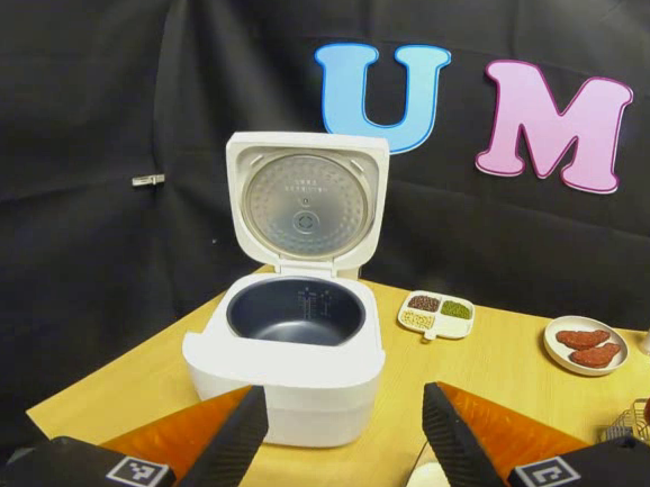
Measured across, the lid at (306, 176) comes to 9.1 inches.
